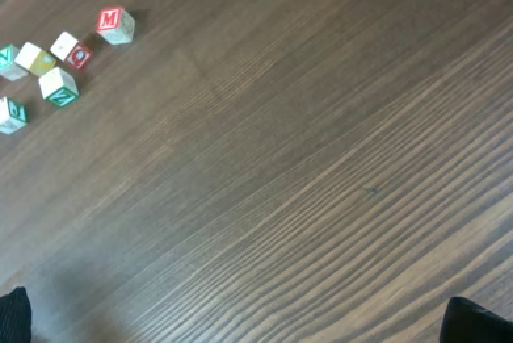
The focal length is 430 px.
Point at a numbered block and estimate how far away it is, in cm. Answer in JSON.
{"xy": [116, 22], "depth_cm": 48.4}
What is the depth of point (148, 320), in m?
0.401
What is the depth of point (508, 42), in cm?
36.6
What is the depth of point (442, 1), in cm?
39.6
